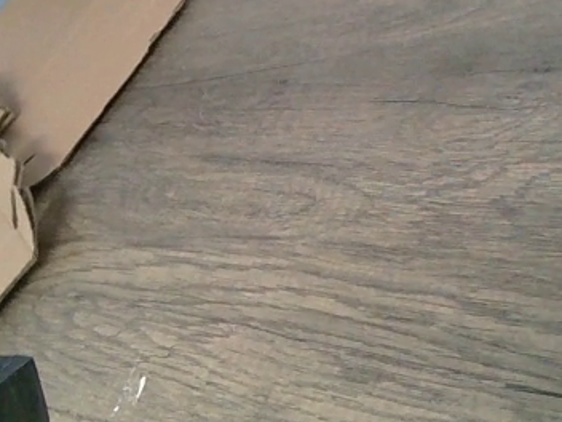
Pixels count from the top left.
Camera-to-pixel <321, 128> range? Roughly 36.4 cm
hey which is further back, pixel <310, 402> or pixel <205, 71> Pixel <205, 71>
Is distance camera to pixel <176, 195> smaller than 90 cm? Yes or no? Yes
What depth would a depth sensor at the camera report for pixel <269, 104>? Roughly 40.3 cm
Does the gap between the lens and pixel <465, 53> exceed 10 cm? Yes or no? Yes
